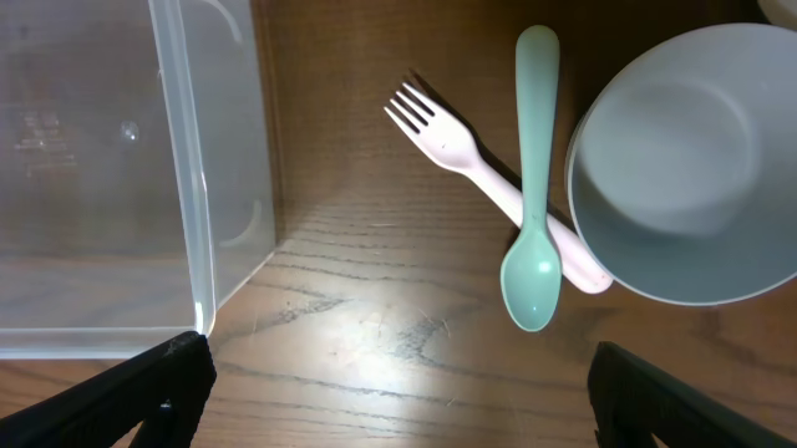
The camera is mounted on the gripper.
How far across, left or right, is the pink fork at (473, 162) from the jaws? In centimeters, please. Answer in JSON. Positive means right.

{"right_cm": 4.3}

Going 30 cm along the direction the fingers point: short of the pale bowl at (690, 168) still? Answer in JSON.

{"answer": false}

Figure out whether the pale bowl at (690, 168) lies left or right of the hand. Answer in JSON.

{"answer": "right"}

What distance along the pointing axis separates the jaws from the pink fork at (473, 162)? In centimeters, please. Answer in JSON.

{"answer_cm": 14.5}

